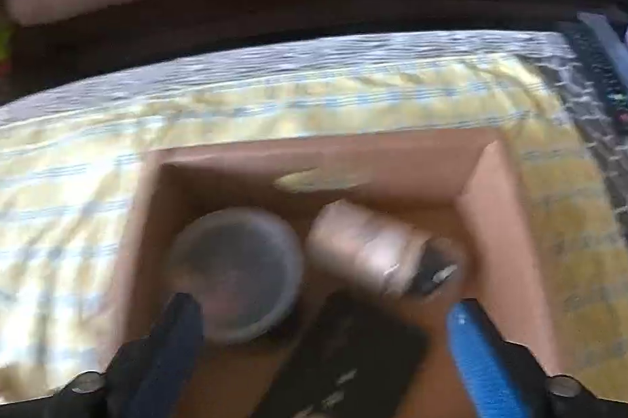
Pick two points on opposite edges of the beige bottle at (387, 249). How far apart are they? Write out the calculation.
Real size ≈ 5.0 cm
Edge pixels: (370, 292), (400, 221)
Size in pixels = √((400 - 370)² + (292 - 221)²) = 77 px
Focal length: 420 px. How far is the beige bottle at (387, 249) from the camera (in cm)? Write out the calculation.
Distance = focal length · real size / size in pixels = 420 · 5.0 / 77 = 27.3 cm
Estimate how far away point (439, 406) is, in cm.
23.5
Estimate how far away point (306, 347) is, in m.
0.259
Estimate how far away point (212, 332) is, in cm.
22.4
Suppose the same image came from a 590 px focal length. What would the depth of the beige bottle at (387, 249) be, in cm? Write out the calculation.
Distance = focal length · real size / size in pixels = 590 · 5.0 / 77 = 38.3 cm
